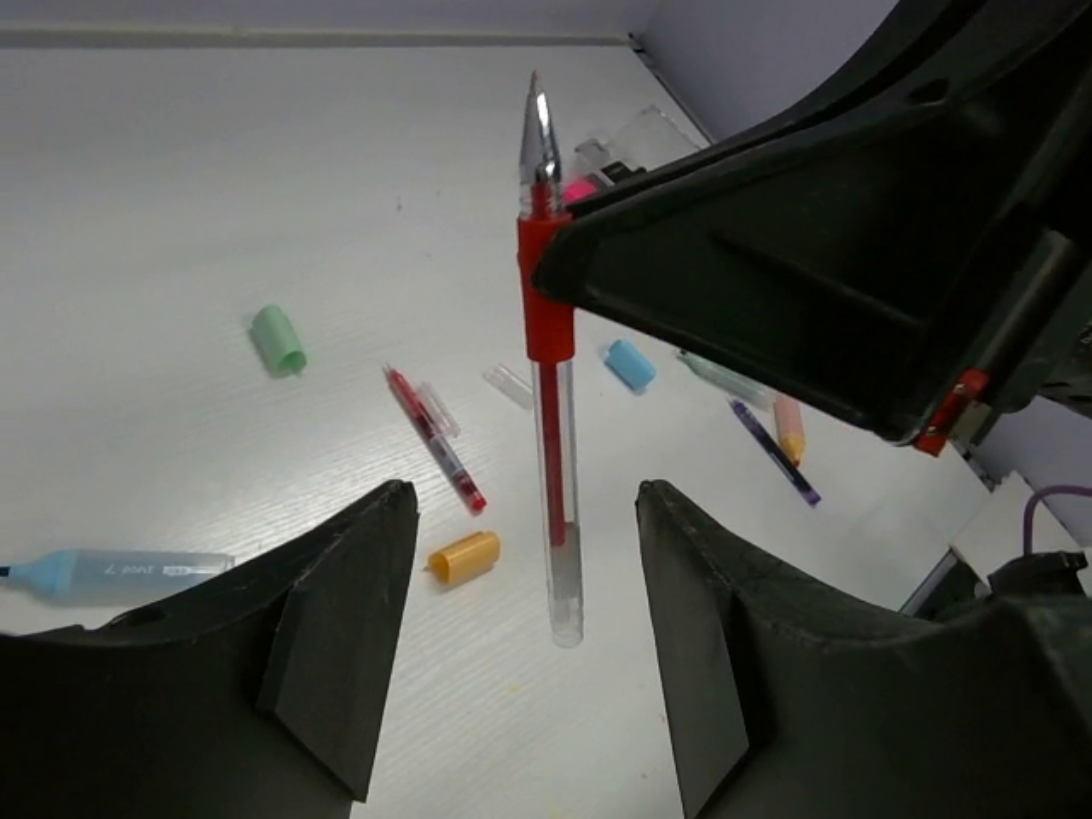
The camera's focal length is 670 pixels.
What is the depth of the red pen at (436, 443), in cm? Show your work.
Physical size ≈ 12.0 cm
Edge pixels: (387, 366), (480, 511)
Size in pixels = √((480 − 387)² + (511 − 366)²) = 172 px
Depth = focal length × physical size / size in pixels = 670 × 12.0 / 172 = 46.7 cm
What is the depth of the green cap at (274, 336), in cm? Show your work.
Physical size ≈ 4.4 cm
Edge pixels: (261, 310), (292, 373)
Size in pixels = √((292 − 261)² + (373 − 310)²) = 70 px
Depth = focal length × physical size / size in pixels = 670 × 4.4 / 70 = 42.1 cm
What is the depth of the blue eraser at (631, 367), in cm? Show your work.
Physical size ≈ 4.4 cm
Edge pixels: (610, 346), (648, 383)
Size in pixels = √((648 − 610)² + (383 − 346)²) = 53 px
Depth = focal length × physical size / size in pixels = 670 × 4.4 / 53 = 55.6 cm
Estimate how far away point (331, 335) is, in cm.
45.8
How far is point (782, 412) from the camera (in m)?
0.619
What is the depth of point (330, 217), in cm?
50.7
